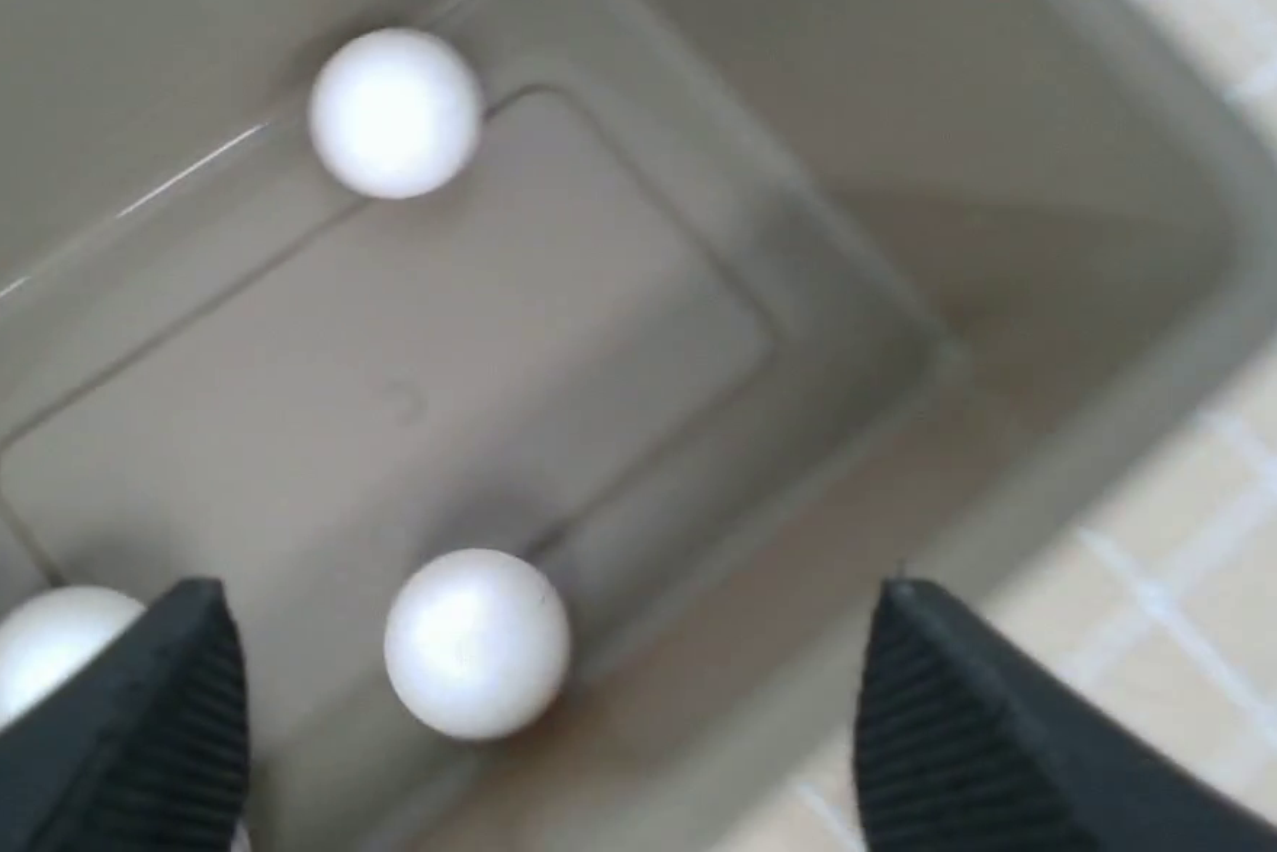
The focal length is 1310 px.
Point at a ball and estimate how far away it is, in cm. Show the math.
Location: (480, 636)
Edges: (477, 550), (477, 739)
Size in the image = 739 - 550 = 189 px
Physical size ≈ 4.0 cm
Depth = focal length * physical size / size in the image = 1310 * 4.0 / 189 = 27.7 cm
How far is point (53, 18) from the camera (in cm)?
28.9
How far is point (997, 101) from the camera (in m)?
0.29
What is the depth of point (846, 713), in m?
0.22
